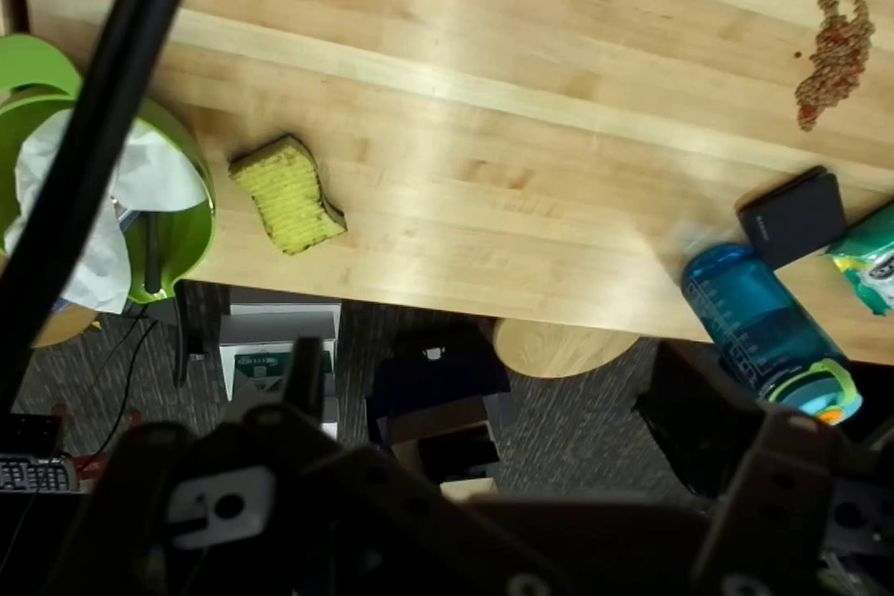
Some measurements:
the yellow sponge measured width (cm) = 6.4
the yellow sponge len (cm) = 10.6
distance camera to the yellow sponge (cm) = 53.1
